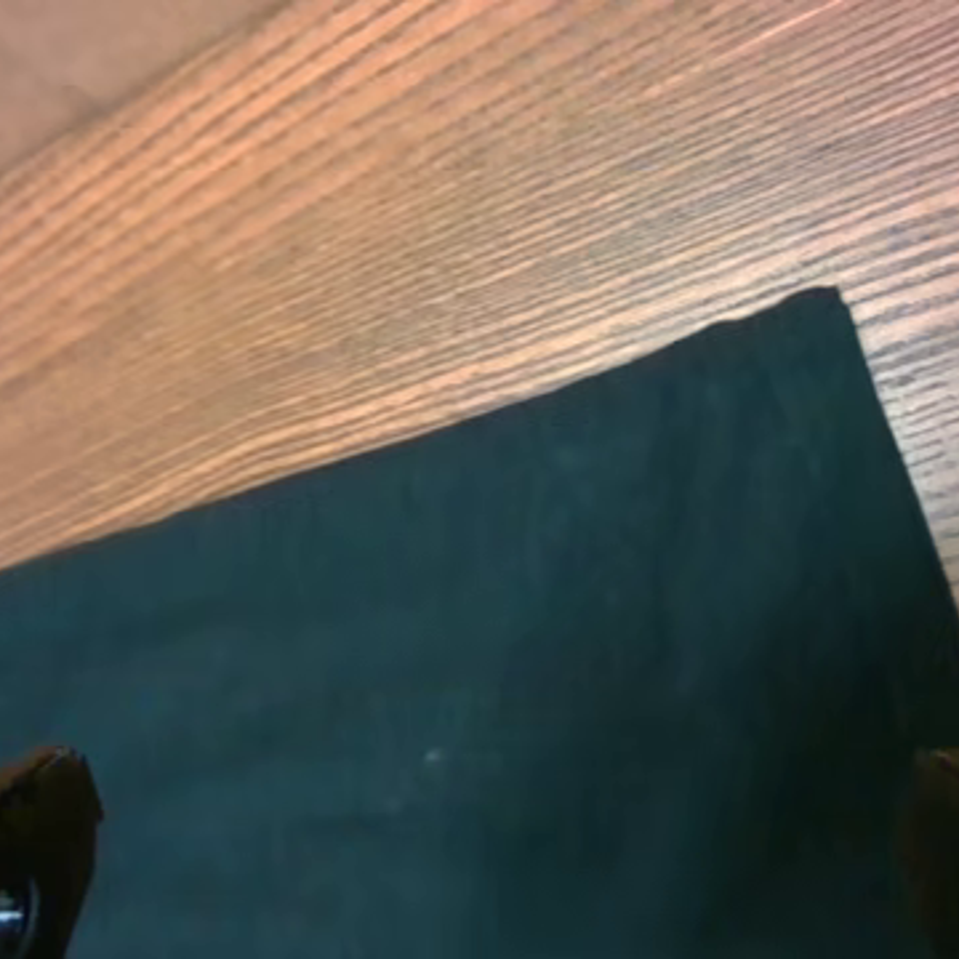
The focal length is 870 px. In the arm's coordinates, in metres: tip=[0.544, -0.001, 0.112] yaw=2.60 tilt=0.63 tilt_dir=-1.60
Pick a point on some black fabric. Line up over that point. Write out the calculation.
Black fabric: pixel (499, 693)
Spot straight below the gripper: (664, 678)
Offset right in the image ≈ -0.042 m
Offset up in the image ≈ -0.006 m
Image right, in the arm's axes = (cos(yaw), sin(yaw)) = (cos(2.60), sin(2.60)) = (-0.857, 0.516)
Image up, in the arm's axes = (-sin(yaw), cos(yaw)) = (-0.516, -0.857)
Move = offset right × image right + offset up × image up = -0.042 × (-0.857, 0.516) + (-0.006) × (-0.516, -0.857) = (0.039, -0.017) m
New position = tip + move = (0.544, -0.001) + (0.039, -0.017) = (0.583, -0.018) m
Length of the move = √(0.039² + (-0.017)²) = 0.043 m
Lined up already (within 0.02 m)? 0.043 ≥ 0.02, so no
